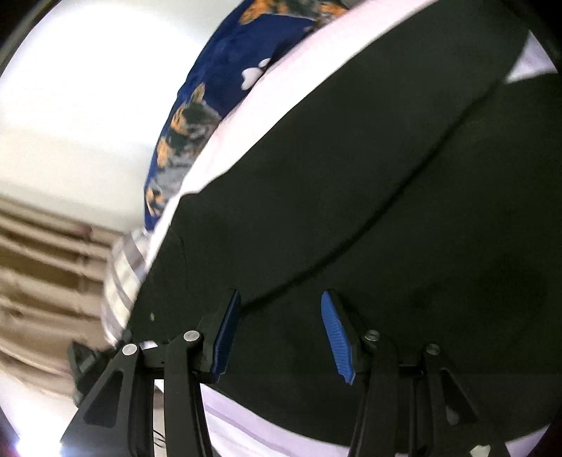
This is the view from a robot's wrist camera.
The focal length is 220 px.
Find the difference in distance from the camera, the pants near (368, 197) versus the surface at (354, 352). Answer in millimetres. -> 50mm
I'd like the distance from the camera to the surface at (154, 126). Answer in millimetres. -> 484mm
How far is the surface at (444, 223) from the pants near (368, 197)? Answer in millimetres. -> 47mm
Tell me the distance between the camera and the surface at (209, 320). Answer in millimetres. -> 89mm
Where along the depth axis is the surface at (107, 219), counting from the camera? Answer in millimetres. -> 855mm
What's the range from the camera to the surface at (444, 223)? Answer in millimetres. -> 87mm
